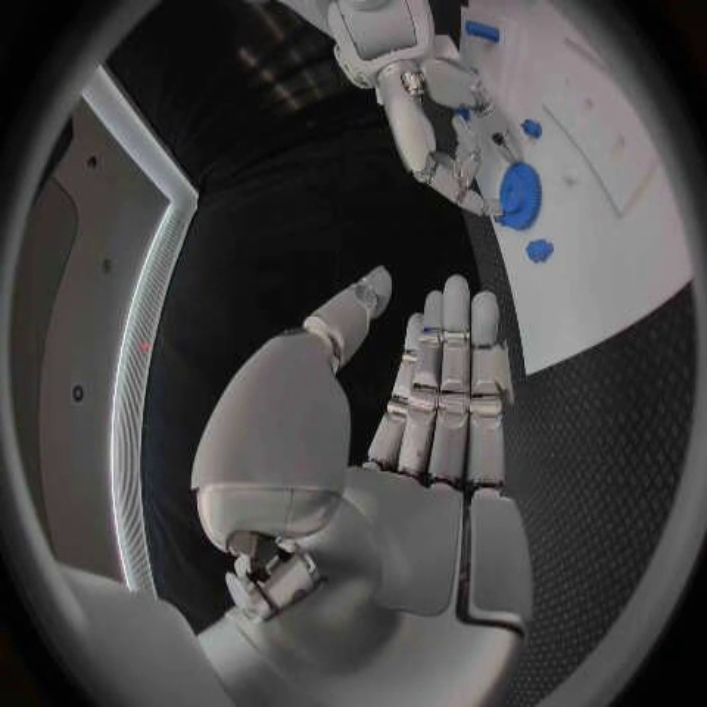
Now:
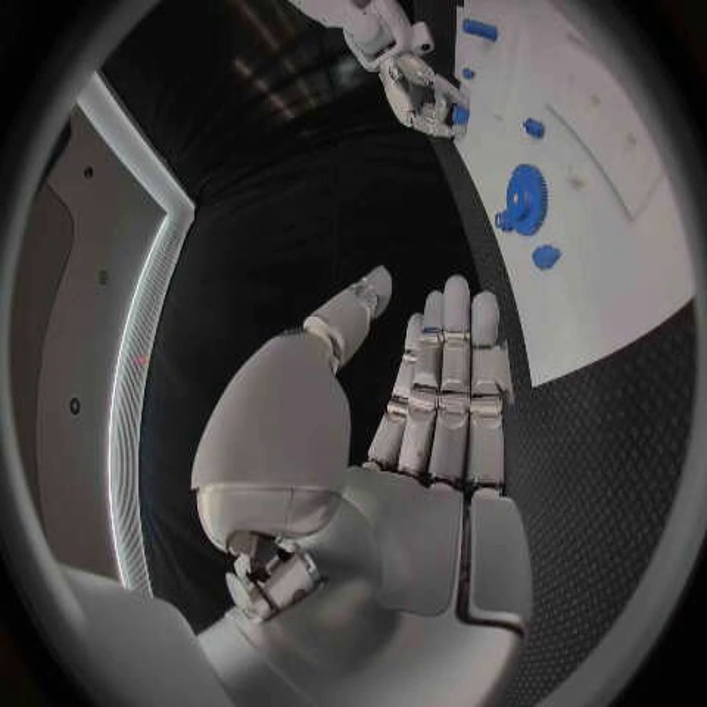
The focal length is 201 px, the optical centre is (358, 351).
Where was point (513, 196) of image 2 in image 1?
[507, 192]
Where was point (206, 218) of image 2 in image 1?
[210, 207]
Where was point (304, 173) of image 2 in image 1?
[308, 163]
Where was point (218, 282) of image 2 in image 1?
[222, 270]
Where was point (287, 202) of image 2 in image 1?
[292, 192]
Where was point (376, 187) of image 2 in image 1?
[380, 180]
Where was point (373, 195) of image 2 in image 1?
[377, 187]
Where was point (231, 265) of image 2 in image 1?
[235, 254]
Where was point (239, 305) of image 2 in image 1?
[242, 293]
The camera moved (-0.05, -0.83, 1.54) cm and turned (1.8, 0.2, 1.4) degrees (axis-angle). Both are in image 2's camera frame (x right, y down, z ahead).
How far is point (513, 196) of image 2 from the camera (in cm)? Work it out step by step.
Same point in image 1: (507, 192)
Lens distortion: too large to triangulate
Depth by eye ≈ 15.0 cm
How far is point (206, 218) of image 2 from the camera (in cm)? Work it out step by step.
Same point in image 1: (210, 207)
Lens distortion: too large to triangulate
Depth by eye ≈ 117.6 cm
